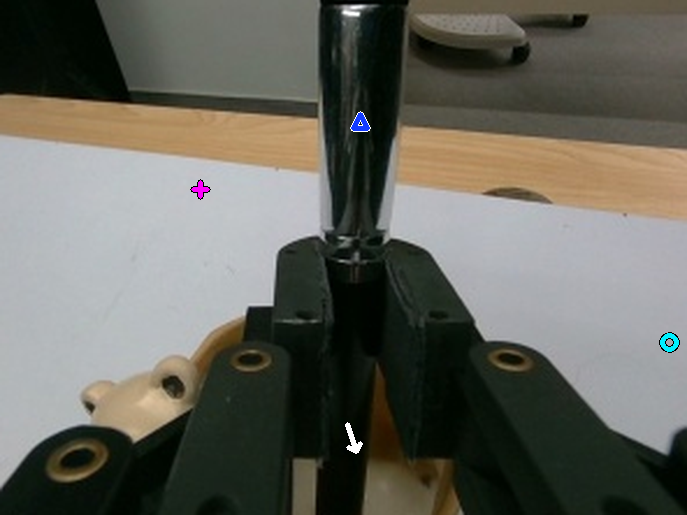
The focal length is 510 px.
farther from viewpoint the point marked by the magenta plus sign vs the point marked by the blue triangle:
the point marked by the magenta plus sign
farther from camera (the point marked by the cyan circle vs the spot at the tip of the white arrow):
the point marked by the cyan circle
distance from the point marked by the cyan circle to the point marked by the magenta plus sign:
26 cm
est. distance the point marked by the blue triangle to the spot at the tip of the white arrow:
6 cm
